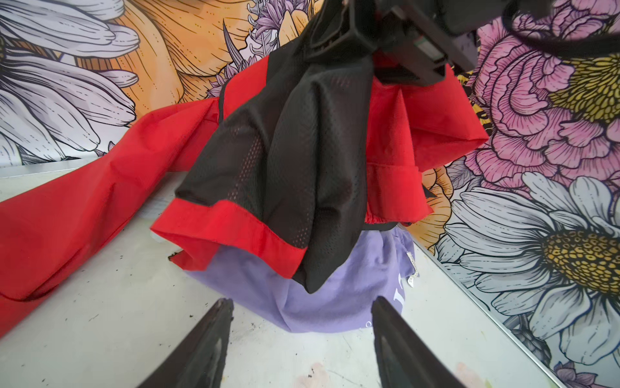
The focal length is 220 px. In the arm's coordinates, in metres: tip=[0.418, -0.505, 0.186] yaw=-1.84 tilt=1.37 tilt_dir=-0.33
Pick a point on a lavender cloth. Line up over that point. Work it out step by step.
Lavender cloth: pixel (334, 310)
Where the gripper would land: below the picture
Offset right in the picture ≈ 0.091 m
Offset up in the picture ≈ 0.075 m
Picture right, in the arm's axes = (cos(yaw), sin(yaw)) = (cos(-1.84), sin(-1.84)) = (-0.266, -0.964)
Picture up, in the arm's axes = (-sin(yaw), cos(yaw)) = (0.964, -0.266)
Move = offset right · picture right + offset up · picture up = 0.091 · (-0.266, -0.964) + 0.075 · (0.964, -0.266) = (0.048, -0.108) m
New position = tip + move = (0.418, -0.505) + (0.048, -0.108) = (0.466, -0.613) m
Length of the move = √(0.048² + (-0.108)²) = 0.118 m
Lined up already (within 0.02 m)? 0.118 ≥ 0.02, so no
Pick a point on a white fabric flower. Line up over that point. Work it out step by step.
White fabric flower: pixel (537, 251)
Where the gripper would land: below the picture
Offset right in the picture ≈ 0.412 m
Offset up in the picture ≈ 0.161 m
Picture right, in the arm's axes = (cos(yaw), sin(yaw)) = (cos(-1.84), sin(-1.84)) = (-0.266, -0.964)
Picture up, in the arm's axes = (-sin(yaw), cos(yaw)) = (0.964, -0.266)
Move = offset right · picture right + offset up · picture up = 0.412 · (-0.266, -0.964) + 0.161 · (0.964, -0.266) = (0.046, -0.440) m
New position = tip + move = (0.418, -0.505) + (0.046, -0.440) = (0.464, -0.945) m
Length of the move = √(0.046² + (-0.440)²) = 0.442 m
Lined up already (within 0.02 m)? 0.442 ≥ 0.02, so no
